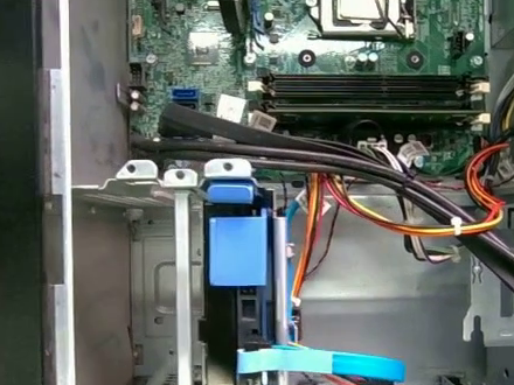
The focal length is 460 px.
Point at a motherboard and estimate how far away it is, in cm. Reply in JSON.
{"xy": [348, 47], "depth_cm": 31.4}
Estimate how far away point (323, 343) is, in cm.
33.3
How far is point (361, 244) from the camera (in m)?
0.335
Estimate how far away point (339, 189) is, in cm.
25.8
